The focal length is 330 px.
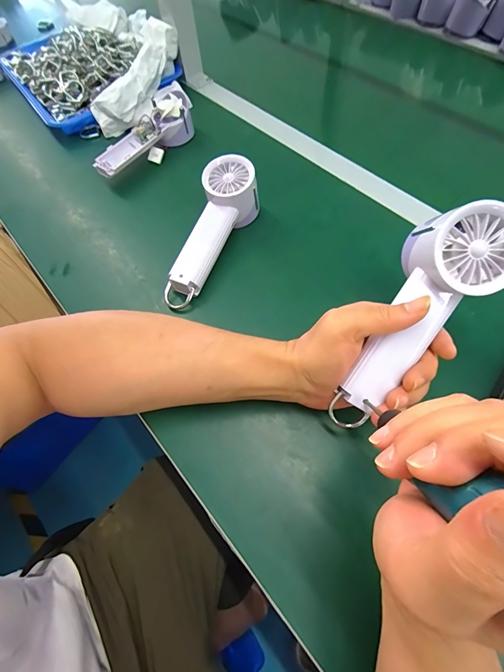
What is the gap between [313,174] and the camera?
47.8cm

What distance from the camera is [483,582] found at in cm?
9.2

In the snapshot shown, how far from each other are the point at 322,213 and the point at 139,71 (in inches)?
16.11

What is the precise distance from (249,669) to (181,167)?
105.7 cm

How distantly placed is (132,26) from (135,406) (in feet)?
2.407

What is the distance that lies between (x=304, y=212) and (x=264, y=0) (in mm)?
878

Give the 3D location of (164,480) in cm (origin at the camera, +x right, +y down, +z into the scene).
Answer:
(-12.2, 19.9, 45.8)

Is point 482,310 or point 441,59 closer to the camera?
point 482,310

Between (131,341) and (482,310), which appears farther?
(482,310)

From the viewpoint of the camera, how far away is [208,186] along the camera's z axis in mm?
399

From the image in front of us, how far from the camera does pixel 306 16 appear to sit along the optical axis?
33.33 inches

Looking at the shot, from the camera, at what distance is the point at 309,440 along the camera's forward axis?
311mm

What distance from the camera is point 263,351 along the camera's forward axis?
11.08 inches

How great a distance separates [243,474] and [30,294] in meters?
0.414

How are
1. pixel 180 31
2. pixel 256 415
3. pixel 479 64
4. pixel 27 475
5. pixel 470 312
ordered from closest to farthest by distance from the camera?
pixel 256 415 → pixel 470 312 → pixel 180 31 → pixel 479 64 → pixel 27 475

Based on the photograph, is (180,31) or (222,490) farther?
(180,31)

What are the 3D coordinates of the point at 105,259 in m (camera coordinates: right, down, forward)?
(-0.190, -0.100, 0.429)

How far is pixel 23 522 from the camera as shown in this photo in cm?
99.6

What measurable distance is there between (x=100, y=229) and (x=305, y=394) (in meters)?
0.367

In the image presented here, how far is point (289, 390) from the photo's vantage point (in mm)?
282

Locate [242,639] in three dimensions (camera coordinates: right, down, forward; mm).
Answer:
(-22, 733, 800)

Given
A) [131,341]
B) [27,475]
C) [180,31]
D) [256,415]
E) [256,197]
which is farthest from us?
[27,475]

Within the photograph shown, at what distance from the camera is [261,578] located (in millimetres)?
266
